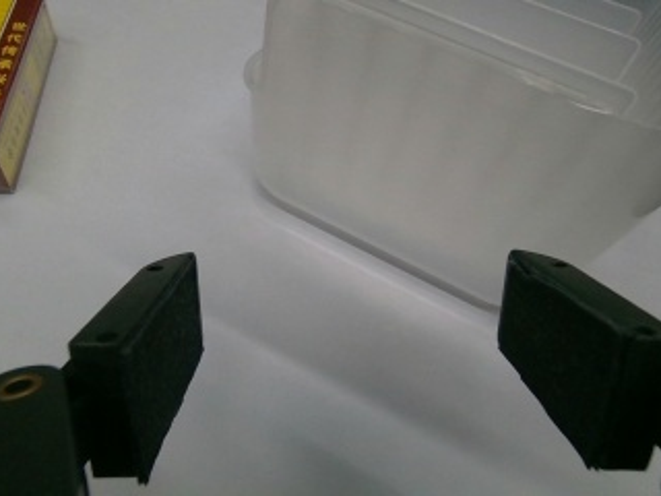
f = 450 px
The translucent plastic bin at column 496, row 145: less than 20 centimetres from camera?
Yes
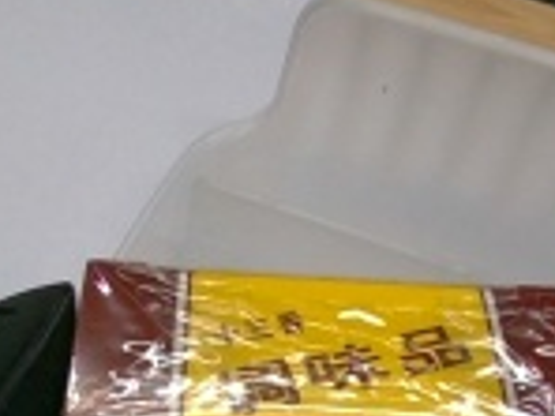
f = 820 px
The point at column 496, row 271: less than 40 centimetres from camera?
Yes
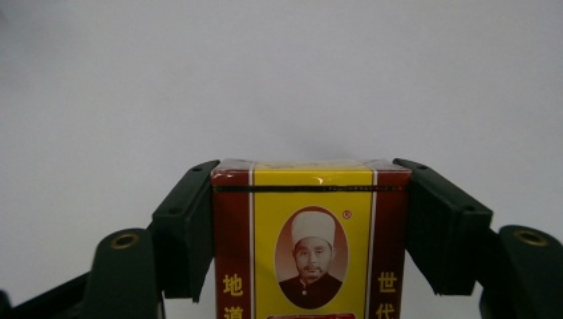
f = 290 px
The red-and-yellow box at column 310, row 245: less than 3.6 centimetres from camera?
No
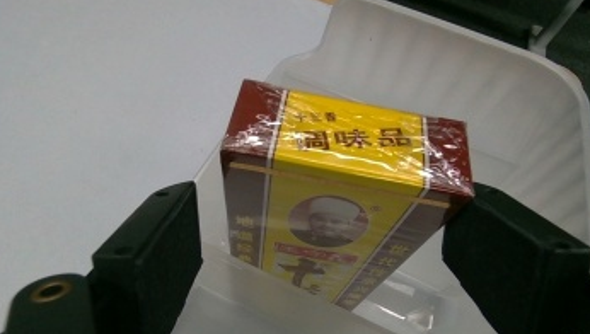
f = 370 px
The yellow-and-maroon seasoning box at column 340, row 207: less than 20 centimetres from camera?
Yes
